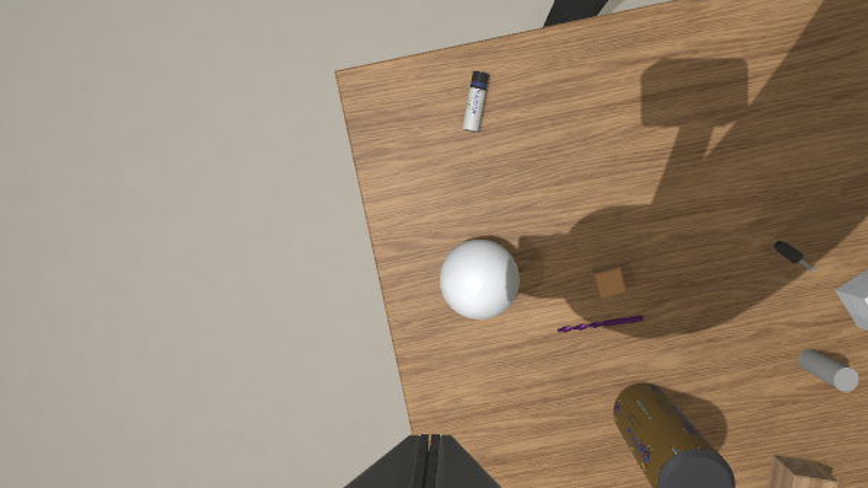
[INFO] the can located at (674, 455) relative offset (hand frame): 15.2 centimeters right; 12.3 centimeters down; 22.2 centimeters forward
[INFO] required lateral move for the battery located at (475, 100): Right
[INFO] the cube located at (608, 281) distance (gripper tips): 35.9 centimeters
[INFO] Aim at the battery located at (475, 100) image vertical direction: Up
[INFO] sideways offset of the drill bit located at (606, 323) from fingertips: 13.4 centimeters right
[INFO] the cylinder located at (829, 371) L/R of the fingertips: Right
[INFO] in-plane offset from the tool axis to the spot at (526, 51): 6.2 centimeters right; 16.9 centimeters up
